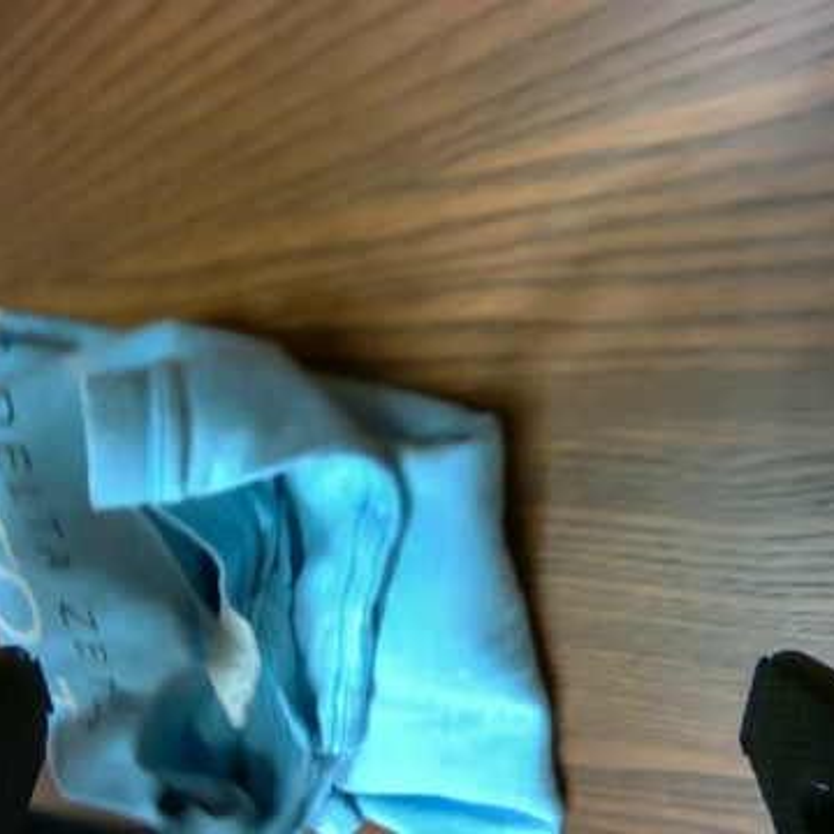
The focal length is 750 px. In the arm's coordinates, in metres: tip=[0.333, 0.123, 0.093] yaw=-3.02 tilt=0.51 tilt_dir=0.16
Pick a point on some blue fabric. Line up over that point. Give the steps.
Blue fabric: pixel (230, 508)
Spot straight below the gripper: (612, 400)
Gap right in the picture ≈ -0.091 m
Gap up in the picture ≈ -0.040 m
Picture right, in the arm's axes = (cos(yaw), sin(yaw)) = (cos(-3.02), sin(-3.02)) = (-0.993, -0.121)
Picture up, in the arm's axes = (-sin(yaw), cos(yaw)) = (0.121, -0.993)
Move = gap right * picture right + gap up * picture up = -0.091 * (-0.993, -0.121) + (-0.040) * (0.121, -0.993) = (0.086, 0.051) m
Goal = tip + move = (0.333, 0.123) + (0.086, 0.051) = (0.419, 0.174) m
Length of the move = sqrt(0.086^2 + 0.051^2) = 0.100 m
Lined up to begin with (within 0.02 m)? 0.100 >= 0.02, so no
